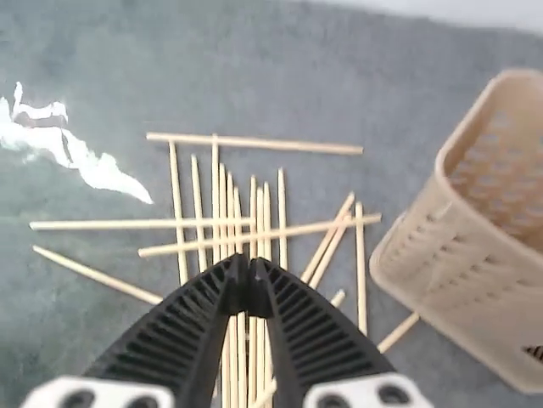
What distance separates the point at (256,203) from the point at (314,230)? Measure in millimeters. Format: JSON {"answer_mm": 55}
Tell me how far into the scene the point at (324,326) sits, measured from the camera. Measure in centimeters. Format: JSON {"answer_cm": 9.7}
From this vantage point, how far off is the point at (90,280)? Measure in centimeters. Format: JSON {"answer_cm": 31.0}
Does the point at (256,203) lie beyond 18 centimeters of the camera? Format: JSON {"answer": true}
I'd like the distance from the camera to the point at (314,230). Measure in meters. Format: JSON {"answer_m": 0.317}
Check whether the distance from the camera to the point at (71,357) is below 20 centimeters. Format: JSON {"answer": false}
